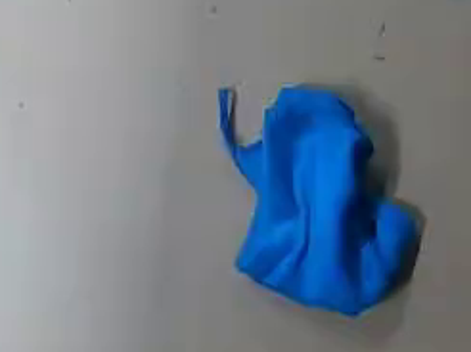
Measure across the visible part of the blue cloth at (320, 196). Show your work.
Real size: about 15.4 cm
Edges: (307, 88), (335, 310)
Apparent size = sqrt((335 - 307)^2 + (310 - 88)^2) = 224 px
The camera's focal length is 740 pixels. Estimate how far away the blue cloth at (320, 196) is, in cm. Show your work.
Depth = focal length * real size / apparent size = 740 * 15.4 / 224 = 50.9 cm
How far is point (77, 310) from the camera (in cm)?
56.4
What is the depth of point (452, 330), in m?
0.559
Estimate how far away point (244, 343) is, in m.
0.565
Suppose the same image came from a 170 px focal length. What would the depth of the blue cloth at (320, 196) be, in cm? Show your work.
Depth = focal length * real size / apparent size = 170 * 15.4 / 224 = 11.7 cm
